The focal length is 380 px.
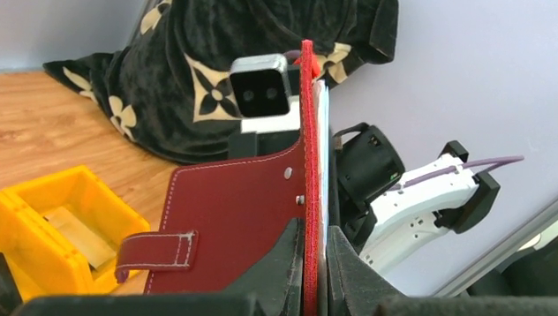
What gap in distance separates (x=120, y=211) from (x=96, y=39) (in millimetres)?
534

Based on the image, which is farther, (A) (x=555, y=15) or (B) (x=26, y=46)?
(B) (x=26, y=46)

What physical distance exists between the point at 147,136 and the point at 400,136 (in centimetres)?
53.9

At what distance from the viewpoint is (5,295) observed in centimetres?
48.9

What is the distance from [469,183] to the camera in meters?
0.465

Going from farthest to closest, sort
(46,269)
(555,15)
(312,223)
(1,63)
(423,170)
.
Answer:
1. (1,63)
2. (555,15)
3. (46,269)
4. (423,170)
5. (312,223)

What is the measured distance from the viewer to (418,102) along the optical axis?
2.629ft

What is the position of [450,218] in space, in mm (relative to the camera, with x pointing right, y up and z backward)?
(247, -87, -521)

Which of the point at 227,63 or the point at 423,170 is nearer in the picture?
the point at 423,170

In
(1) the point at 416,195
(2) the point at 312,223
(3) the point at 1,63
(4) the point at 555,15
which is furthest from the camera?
(3) the point at 1,63

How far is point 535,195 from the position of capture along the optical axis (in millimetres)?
757

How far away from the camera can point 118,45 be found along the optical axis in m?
1.022

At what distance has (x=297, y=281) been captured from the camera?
0.088 m

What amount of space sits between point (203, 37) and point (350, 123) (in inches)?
14.41

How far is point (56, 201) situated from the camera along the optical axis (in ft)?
2.005

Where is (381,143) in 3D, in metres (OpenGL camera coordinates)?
(0.092, 0.013, -0.336)

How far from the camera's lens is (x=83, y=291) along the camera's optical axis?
1.636 ft

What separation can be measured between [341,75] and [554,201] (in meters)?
0.525

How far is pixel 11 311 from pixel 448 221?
57.4 centimetres

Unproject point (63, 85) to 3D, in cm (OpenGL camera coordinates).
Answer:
(-45.2, 15.2, -86.2)

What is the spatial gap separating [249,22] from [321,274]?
637mm

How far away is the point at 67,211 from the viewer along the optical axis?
2.064 feet

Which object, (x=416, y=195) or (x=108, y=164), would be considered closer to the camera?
(x=416, y=195)
